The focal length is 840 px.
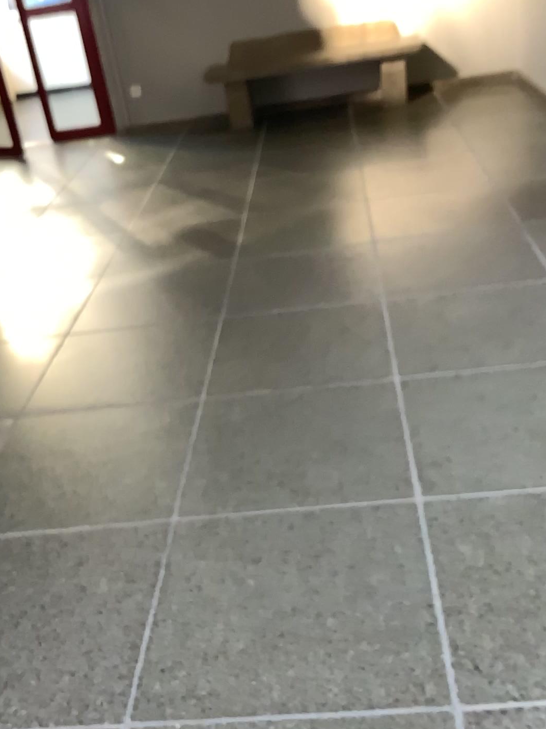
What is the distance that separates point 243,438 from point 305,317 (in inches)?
34.7

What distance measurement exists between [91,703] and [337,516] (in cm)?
80

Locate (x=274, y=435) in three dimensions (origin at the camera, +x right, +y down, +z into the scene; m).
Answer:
(0.01, 0.22, 2.69)

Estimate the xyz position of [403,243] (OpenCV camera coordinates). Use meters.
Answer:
(0.62, -0.57, 3.98)

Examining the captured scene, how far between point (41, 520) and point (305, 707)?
106 centimetres

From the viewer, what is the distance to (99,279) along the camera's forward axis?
4176 mm

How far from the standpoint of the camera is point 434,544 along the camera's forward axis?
7.01ft

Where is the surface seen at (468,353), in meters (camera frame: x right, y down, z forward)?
(0.69, -0.04, 2.98)

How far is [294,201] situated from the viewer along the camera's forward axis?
15.7ft

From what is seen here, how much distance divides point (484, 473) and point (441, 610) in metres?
0.54

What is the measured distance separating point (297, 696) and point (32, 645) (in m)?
0.68

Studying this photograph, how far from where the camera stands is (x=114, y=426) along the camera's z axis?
2.88m

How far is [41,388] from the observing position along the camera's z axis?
10.5ft

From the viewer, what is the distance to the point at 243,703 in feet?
5.86

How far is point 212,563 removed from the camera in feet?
7.21

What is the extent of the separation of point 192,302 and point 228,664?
2.11m

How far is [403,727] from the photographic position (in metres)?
1.68

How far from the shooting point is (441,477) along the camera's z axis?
93.3 inches
